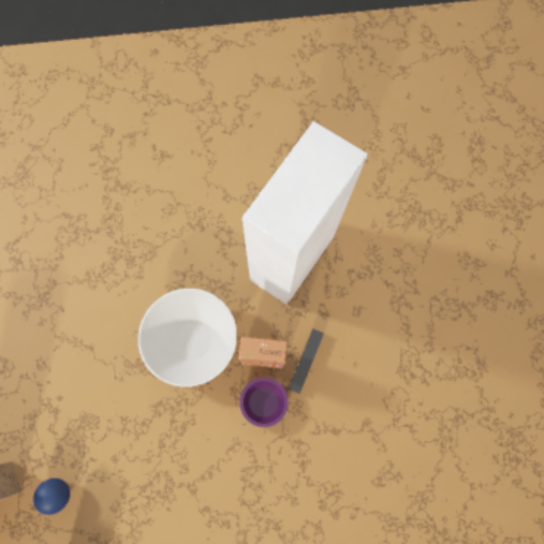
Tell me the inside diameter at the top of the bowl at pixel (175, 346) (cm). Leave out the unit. 11
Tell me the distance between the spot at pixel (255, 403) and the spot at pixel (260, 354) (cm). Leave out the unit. 11
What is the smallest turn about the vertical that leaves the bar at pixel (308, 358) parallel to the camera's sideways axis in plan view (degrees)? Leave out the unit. 67
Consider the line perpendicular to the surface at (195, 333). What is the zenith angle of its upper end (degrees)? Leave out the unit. 0
